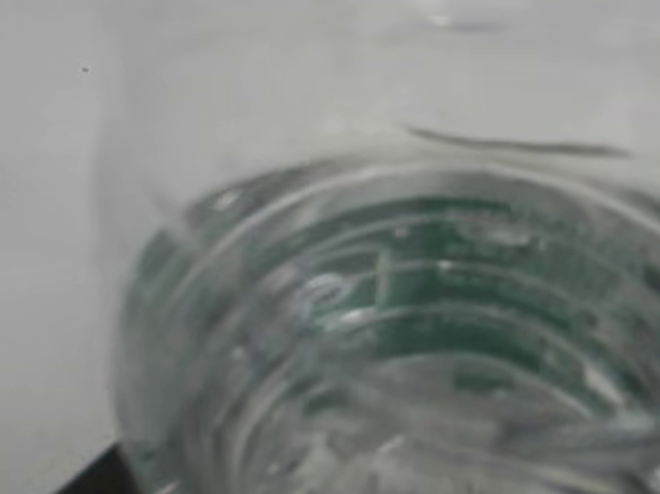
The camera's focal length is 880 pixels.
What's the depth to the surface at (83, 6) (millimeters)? 383 millimeters.
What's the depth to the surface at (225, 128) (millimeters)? 302 millimeters.
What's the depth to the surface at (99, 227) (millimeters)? 255 millimeters.
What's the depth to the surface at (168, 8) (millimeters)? 383 millimeters.
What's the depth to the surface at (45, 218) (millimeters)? 255 millimeters.
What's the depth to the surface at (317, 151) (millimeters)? 289 millimeters.
